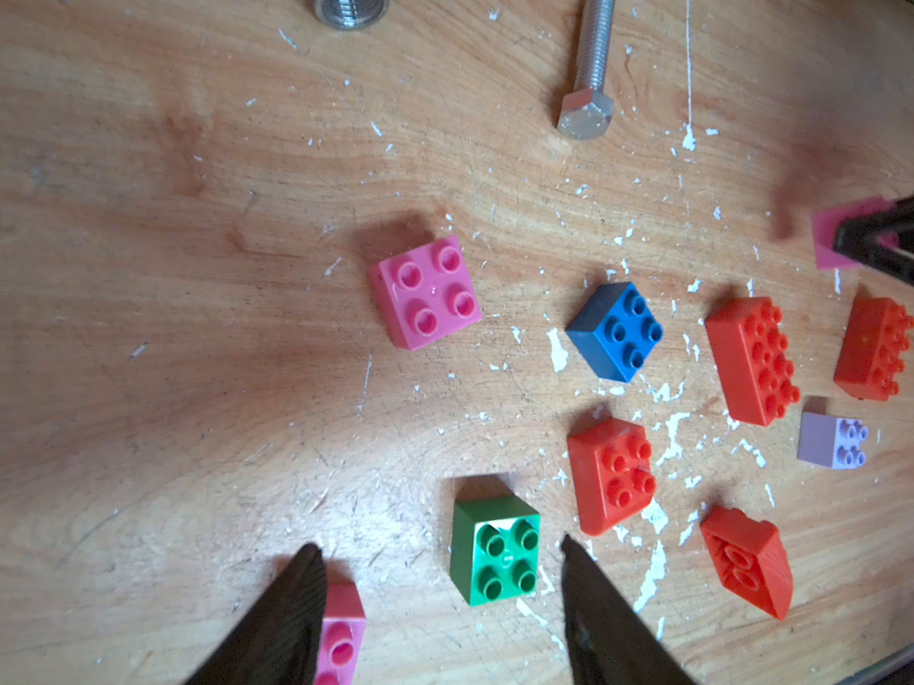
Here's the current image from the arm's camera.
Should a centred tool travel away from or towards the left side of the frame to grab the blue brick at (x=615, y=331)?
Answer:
away from
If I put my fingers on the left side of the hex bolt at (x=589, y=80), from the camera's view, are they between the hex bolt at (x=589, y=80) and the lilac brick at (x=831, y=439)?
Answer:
no
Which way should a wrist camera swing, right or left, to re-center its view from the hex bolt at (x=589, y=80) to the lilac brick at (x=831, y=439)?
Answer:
right
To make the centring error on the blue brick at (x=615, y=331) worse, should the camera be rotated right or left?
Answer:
left
